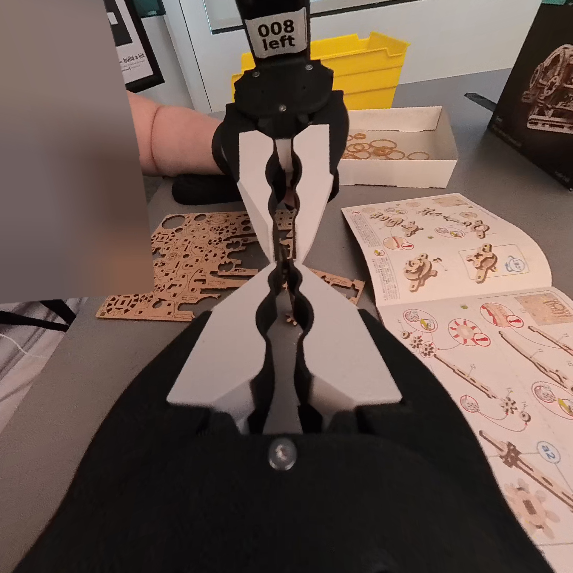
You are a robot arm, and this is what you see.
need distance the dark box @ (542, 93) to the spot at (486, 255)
About 10.3 inches
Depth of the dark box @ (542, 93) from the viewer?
About 11.4 inches
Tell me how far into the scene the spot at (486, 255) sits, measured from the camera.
About 8.0 inches
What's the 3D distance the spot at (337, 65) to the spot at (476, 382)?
About 18.5 inches
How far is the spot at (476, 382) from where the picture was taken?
About 6.2 inches
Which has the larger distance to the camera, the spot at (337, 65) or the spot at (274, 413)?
The spot at (337, 65)
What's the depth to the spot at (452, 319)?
About 7.3 inches
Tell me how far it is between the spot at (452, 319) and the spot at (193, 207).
About 13.1 inches
